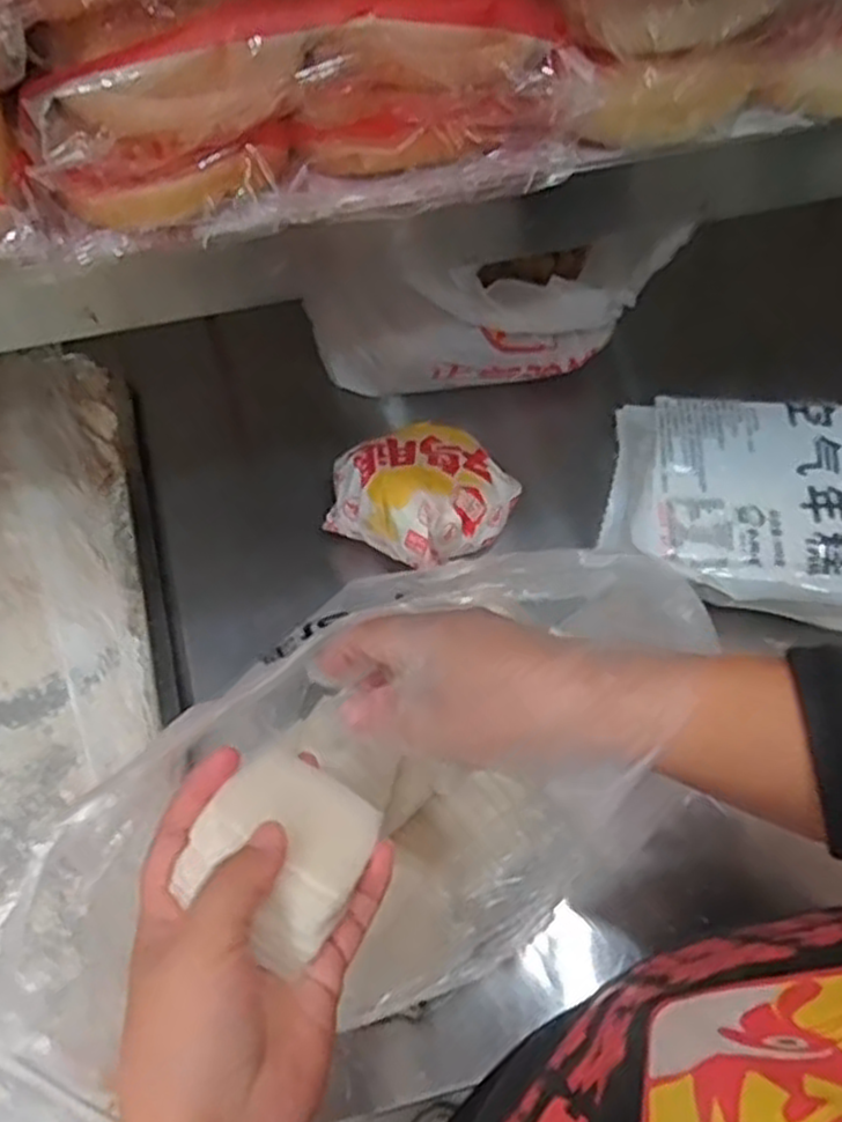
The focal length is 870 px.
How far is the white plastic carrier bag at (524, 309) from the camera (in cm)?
61.8
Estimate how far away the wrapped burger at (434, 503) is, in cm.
56.7
